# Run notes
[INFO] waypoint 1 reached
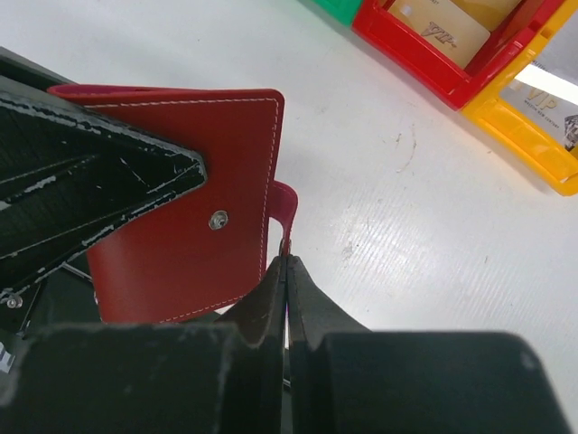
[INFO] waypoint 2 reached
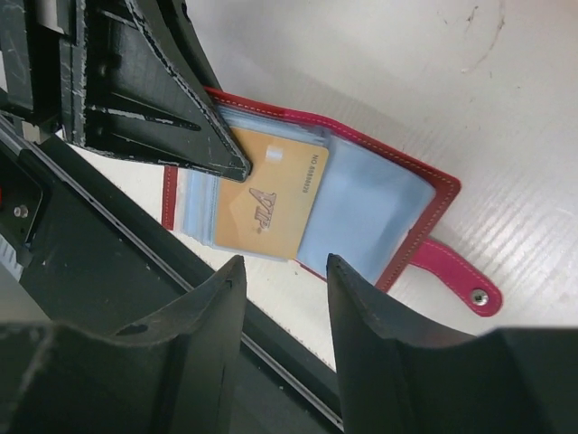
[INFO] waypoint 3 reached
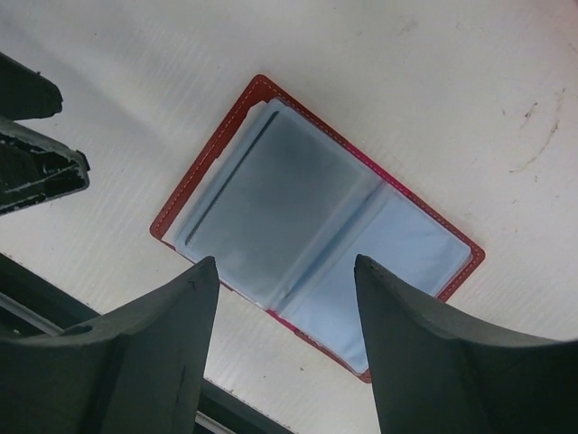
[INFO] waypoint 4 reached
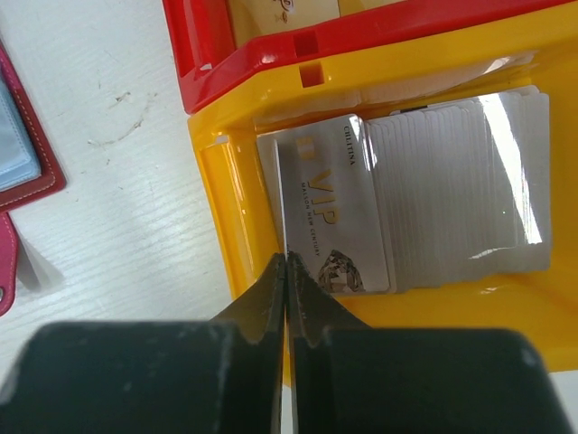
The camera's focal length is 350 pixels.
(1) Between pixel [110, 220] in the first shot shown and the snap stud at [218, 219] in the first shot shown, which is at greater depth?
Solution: the snap stud at [218, 219] in the first shot shown
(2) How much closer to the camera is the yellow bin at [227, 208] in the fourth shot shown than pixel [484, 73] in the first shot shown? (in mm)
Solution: 116 mm
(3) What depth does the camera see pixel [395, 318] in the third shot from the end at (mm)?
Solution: ~82 mm
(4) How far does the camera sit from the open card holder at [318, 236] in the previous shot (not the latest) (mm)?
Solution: ~186 mm
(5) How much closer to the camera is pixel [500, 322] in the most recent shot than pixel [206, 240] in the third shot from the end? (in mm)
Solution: 76 mm
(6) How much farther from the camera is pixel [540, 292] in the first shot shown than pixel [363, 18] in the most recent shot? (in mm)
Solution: 225 mm
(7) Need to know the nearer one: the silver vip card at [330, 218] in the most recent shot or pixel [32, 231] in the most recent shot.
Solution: the silver vip card at [330, 218] in the most recent shot
